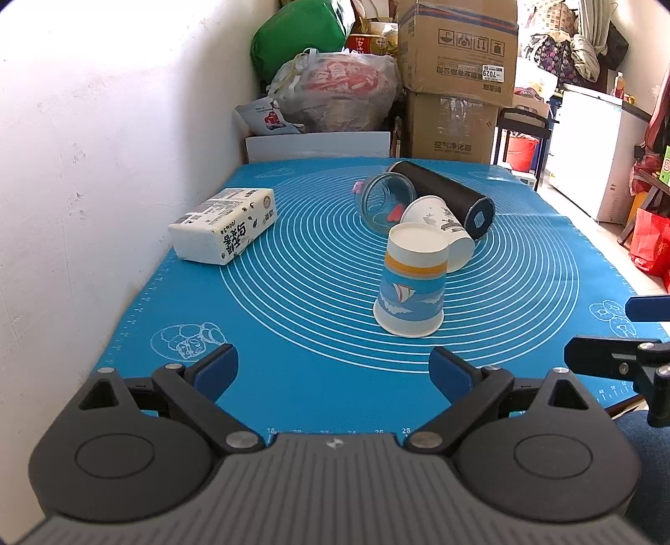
Of the surface at (463, 333) and the surface at (167, 232), the one farther from the camera is the surface at (167, 232).
The surface at (431, 141) sits 76.2 cm from the camera.
Comparing the surface at (355, 96) and the surface at (418, 172), the smaller distance from the camera belongs to the surface at (418, 172).
In this photo, of the surface at (574, 225) and the surface at (222, 400), the more distant one is the surface at (574, 225).
The vector from the surface at (431, 141) to the surface at (574, 225) has a length of 45.2 cm.
